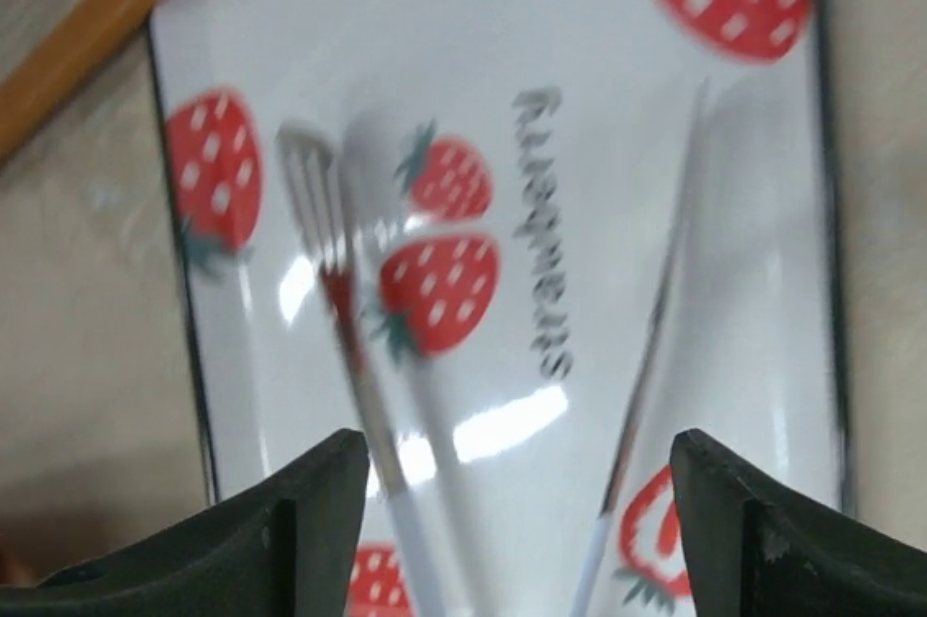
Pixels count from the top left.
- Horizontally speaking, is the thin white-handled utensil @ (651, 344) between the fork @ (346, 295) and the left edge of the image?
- No
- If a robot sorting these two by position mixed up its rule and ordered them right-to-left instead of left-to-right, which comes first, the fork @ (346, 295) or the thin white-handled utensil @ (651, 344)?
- The thin white-handled utensil
